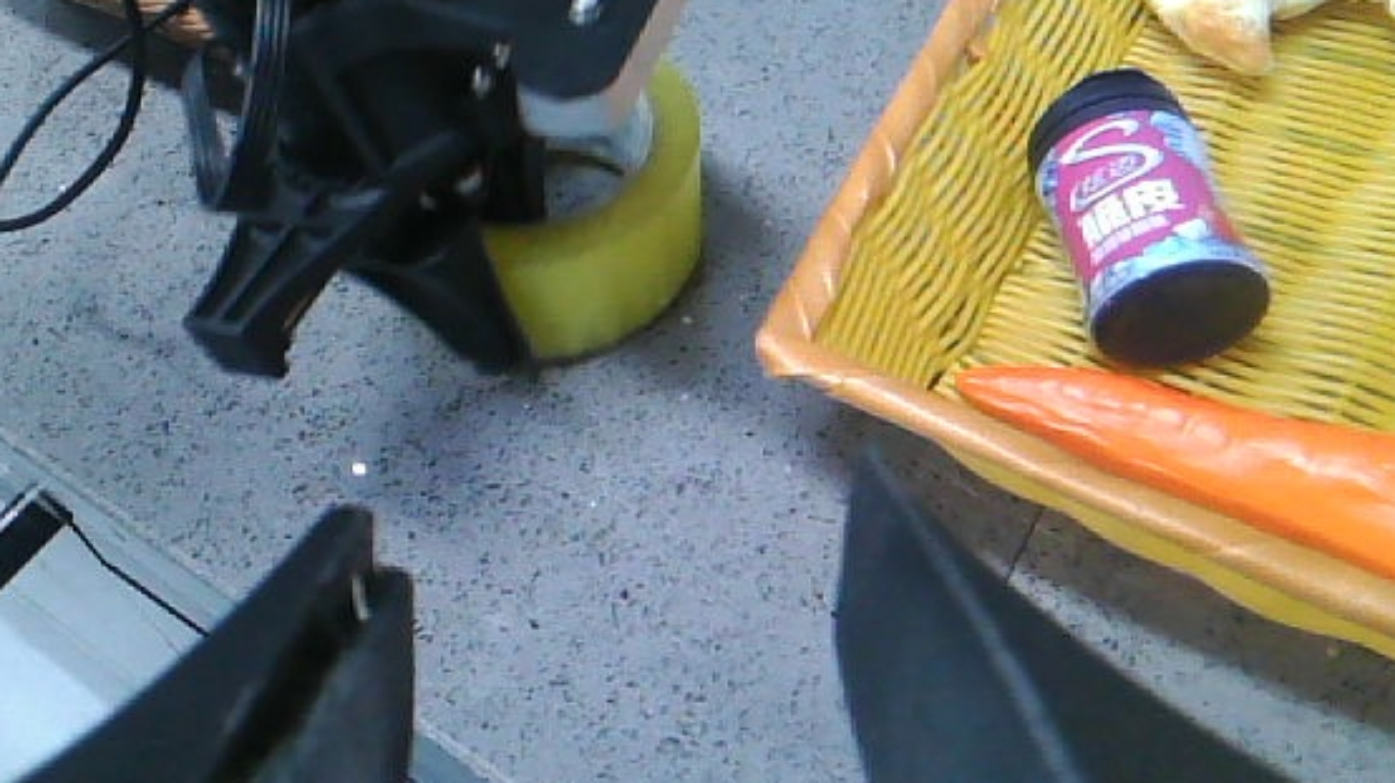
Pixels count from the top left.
how long the small can at pixel (1172, 283) in real life
A) 3.4 in
B) 7.2 in
C) 15.1 in
=> A) 3.4 in
i need the depth for the small can at pixel (1172, 283)
A) 8.1 in
B) 13.1 in
=> B) 13.1 in
I want to know how far the yellow basket at pixel (932, 275) is from the small can at pixel (1172, 283).
A) 4.6 in
B) 2.5 in
C) 1.3 in
D) 0.7 in
=> B) 2.5 in
Quick one: depth of the yellow basket at pixel (932, 275)?
A) 5.2 in
B) 14.2 in
C) 8.6 in
D) 23.6 in
=> B) 14.2 in
